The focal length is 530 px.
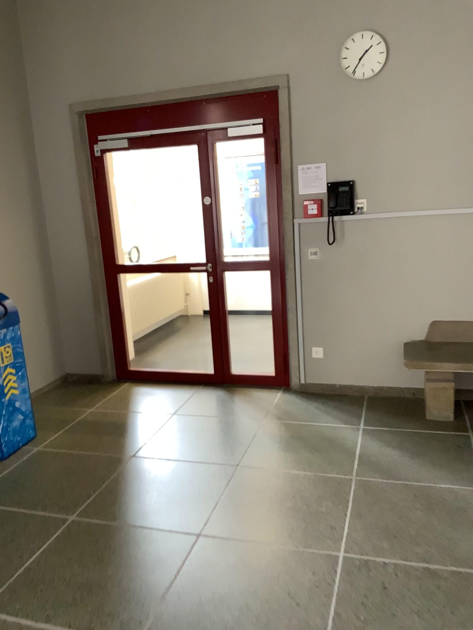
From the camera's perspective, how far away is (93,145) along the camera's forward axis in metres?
4.54

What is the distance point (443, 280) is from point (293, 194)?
1.30 m

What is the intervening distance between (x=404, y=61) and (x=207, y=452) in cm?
299

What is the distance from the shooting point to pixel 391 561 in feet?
7.61

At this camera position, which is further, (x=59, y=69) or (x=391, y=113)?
(x=59, y=69)

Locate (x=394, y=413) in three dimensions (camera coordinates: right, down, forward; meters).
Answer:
(1.16, 0.77, 3.85)

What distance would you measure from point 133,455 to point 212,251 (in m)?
1.83

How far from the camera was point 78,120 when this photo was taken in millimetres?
4496

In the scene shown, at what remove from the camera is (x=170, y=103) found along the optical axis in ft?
13.9

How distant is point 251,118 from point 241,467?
2.60m

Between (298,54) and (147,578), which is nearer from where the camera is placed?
(147,578)

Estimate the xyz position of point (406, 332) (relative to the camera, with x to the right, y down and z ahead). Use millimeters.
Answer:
(1314, 186, 4051)

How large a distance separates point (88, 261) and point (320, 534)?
3207 millimetres

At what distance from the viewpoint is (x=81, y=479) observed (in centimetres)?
316

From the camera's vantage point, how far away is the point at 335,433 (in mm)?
3594

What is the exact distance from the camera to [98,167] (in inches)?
181

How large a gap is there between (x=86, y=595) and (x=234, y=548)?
2.21 feet

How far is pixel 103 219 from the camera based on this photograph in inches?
185

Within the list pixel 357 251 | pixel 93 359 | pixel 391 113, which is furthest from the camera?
pixel 93 359

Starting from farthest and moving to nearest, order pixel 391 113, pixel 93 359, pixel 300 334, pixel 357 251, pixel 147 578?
1. pixel 93 359
2. pixel 300 334
3. pixel 357 251
4. pixel 391 113
5. pixel 147 578

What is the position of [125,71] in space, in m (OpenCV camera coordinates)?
(-0.89, -1.92, 4.28)

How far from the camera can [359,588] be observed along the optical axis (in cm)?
218

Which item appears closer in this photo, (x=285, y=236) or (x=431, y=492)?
(x=431, y=492)
